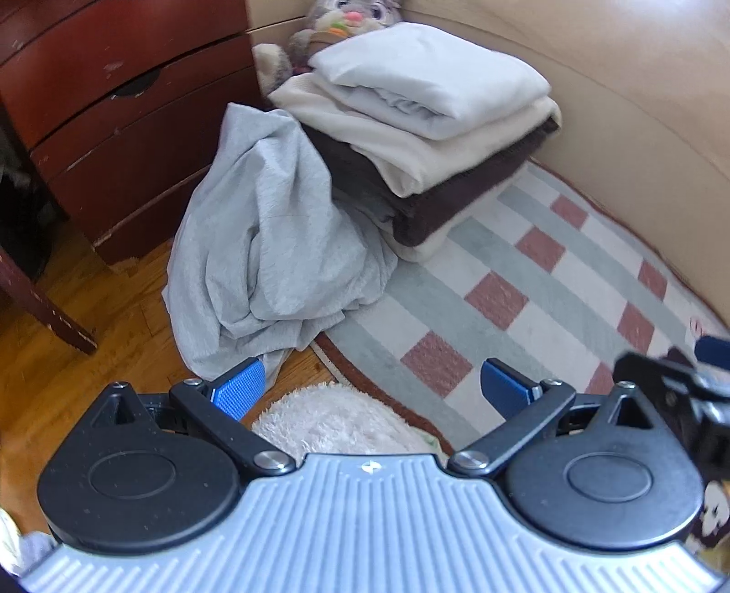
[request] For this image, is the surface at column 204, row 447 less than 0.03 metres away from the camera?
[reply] nope
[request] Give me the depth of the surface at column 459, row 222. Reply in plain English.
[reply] The surface at column 459, row 222 lies at roughly 0.515 metres from the camera.
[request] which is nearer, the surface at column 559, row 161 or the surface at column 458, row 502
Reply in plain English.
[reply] Of the surface at column 559, row 161 and the surface at column 458, row 502, the camera is closer to the surface at column 458, row 502.
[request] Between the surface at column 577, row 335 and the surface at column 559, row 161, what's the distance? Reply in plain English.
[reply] A string stretched from the surface at column 577, row 335 to the surface at column 559, row 161 would measure 0.371 metres.
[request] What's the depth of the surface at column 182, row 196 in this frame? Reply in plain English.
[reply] The z-distance from the camera to the surface at column 182, row 196 is 0.477 metres.
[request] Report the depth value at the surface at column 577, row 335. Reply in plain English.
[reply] The surface at column 577, row 335 sits 0.416 metres from the camera.
